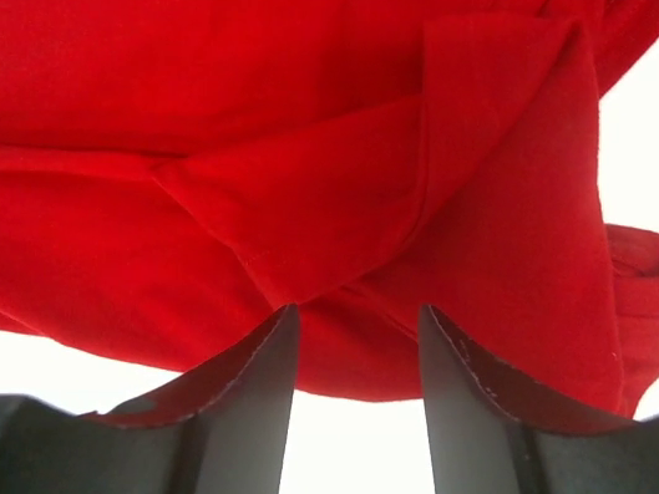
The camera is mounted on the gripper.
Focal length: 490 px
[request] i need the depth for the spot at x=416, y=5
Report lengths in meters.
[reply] Close to 0.181 m.
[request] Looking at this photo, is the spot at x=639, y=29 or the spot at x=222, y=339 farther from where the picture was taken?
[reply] The spot at x=222, y=339 sits farther back.
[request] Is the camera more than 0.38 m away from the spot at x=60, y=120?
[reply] no
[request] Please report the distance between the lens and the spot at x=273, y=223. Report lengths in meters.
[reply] Approximately 0.193 m.
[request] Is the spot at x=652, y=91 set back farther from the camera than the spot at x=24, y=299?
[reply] no
